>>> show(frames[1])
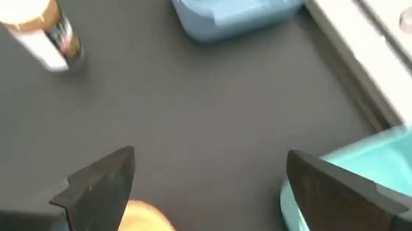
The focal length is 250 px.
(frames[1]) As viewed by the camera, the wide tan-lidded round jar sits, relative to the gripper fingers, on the left.
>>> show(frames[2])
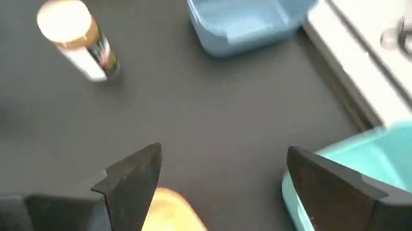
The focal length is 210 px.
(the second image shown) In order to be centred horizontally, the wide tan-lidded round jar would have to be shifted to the right.
